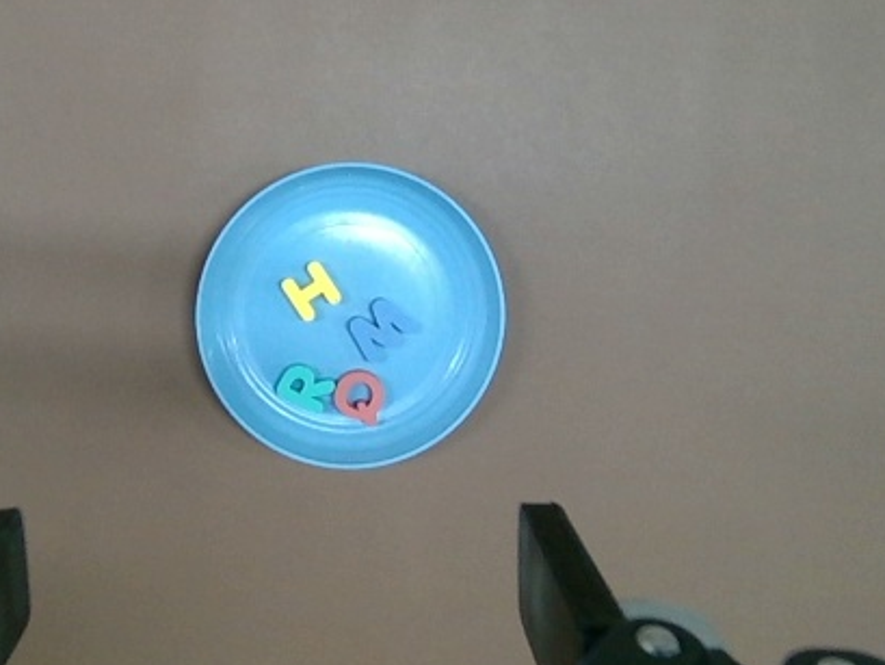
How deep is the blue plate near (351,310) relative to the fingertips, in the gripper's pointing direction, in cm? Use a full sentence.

The approach-axis offset between the TCP and the blue plate near (351,310) is 38.3 cm.

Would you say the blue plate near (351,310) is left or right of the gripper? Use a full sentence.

Measured against the claw, the blue plate near (351,310) lies right.

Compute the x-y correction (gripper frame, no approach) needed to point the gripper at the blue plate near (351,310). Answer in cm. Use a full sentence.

Aligning the claw with the blue plate near (351,310) in the tool frame takes 2.9 cm to the right and 5.0 cm down.

